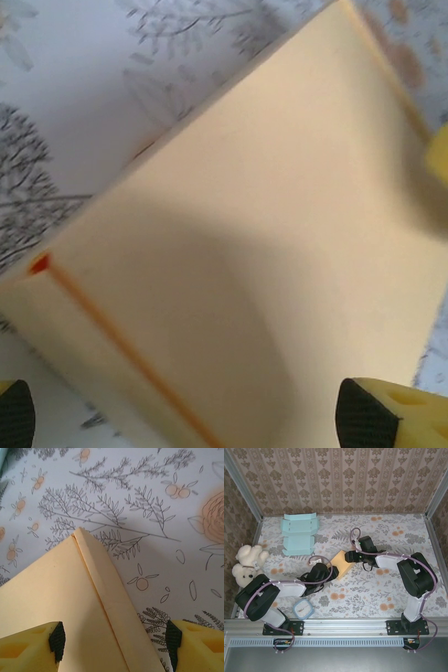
Centering the tool tip on the box located at (260,264) calls for a sideways translation of 0.7 inches right.
To line up on the box located at (260,264), the camera view shows the gripper should go up.
The approach depth from the fingertips to the box located at (260,264) is about 0.8 inches.
